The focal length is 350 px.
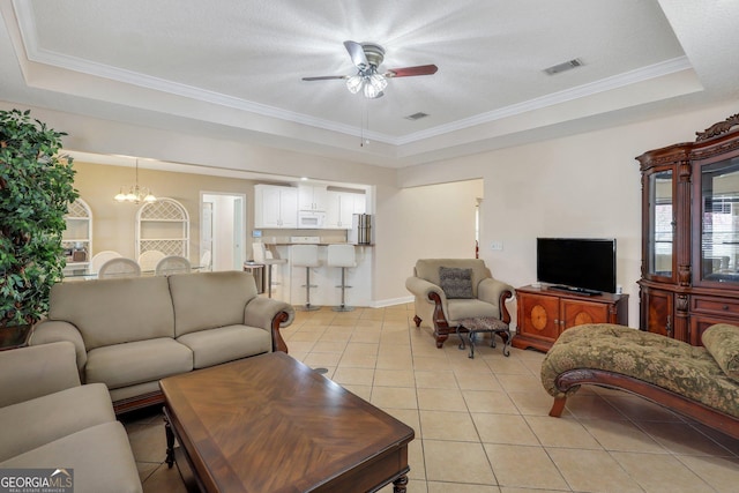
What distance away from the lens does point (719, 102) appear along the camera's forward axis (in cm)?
304

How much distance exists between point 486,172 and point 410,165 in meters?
1.48

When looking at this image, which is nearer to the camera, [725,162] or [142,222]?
[725,162]

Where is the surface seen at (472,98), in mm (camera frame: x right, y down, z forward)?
(1107, -1583, 3697)

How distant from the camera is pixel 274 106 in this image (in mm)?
3971

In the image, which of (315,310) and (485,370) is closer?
(485,370)

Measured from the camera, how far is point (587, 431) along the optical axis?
235cm

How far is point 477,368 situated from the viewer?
11.3 ft

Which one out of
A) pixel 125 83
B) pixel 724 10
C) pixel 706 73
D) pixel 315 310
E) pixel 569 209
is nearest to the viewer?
pixel 724 10

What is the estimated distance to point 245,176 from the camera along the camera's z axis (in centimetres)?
733

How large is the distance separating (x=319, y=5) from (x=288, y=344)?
11.3 ft

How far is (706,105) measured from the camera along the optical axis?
122 inches

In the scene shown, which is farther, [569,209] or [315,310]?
[315,310]

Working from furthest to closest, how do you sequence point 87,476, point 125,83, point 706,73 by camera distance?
point 125,83 > point 706,73 > point 87,476

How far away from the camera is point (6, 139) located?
8.71ft

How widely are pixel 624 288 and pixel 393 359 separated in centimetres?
257

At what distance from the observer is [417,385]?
307cm

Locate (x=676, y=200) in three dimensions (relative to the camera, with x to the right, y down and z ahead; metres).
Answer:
(2.66, -0.40, 2.99)

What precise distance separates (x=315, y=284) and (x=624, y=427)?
4727 millimetres

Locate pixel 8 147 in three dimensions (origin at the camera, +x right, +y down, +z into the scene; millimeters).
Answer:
(-2739, -754, 2619)

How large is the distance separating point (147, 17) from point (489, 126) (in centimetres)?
349

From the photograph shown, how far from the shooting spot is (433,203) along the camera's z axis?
6898mm

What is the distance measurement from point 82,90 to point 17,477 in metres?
3.06
